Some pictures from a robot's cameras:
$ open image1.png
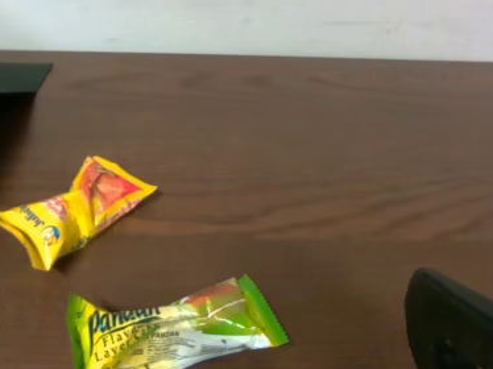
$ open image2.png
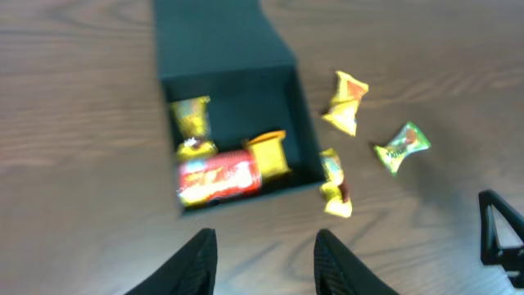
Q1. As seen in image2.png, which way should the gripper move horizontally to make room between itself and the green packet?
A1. left

